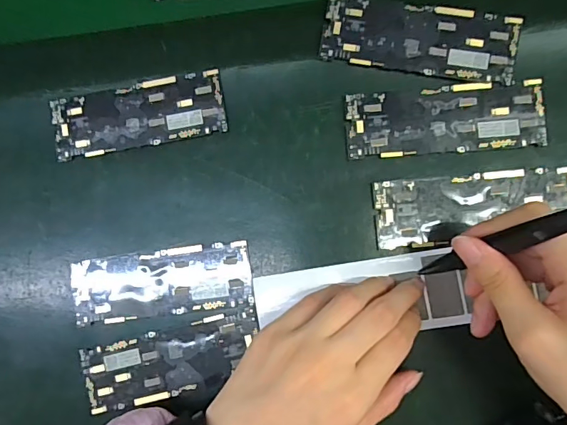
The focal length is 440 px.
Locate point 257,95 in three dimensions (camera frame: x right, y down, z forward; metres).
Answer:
(-0.019, -0.081, 0.307)

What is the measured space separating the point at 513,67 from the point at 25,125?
33.9cm

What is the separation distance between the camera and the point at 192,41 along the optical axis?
31.2 centimetres

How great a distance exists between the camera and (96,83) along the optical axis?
30.9 cm

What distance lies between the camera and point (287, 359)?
0.784 feet

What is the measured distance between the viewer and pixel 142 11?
31.9 cm

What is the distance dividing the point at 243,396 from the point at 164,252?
0.370 ft

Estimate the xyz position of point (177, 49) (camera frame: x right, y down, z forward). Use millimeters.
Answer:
(-75, -115, 311)

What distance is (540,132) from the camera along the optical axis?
0.973 ft

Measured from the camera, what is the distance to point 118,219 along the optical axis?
30.6 cm

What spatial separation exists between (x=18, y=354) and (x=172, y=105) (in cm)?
20.7

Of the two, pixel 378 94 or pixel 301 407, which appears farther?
pixel 378 94

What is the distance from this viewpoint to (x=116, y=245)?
0.996ft

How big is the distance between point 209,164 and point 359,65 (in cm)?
12.1

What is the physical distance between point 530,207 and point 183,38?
0.24 meters

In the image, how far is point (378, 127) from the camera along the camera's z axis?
30.2 cm

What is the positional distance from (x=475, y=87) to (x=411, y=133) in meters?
0.05

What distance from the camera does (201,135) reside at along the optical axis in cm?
30.7

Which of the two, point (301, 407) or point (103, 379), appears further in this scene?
point (103, 379)

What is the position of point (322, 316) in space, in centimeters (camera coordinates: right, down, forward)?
(2.1, 5.9, 25.1)
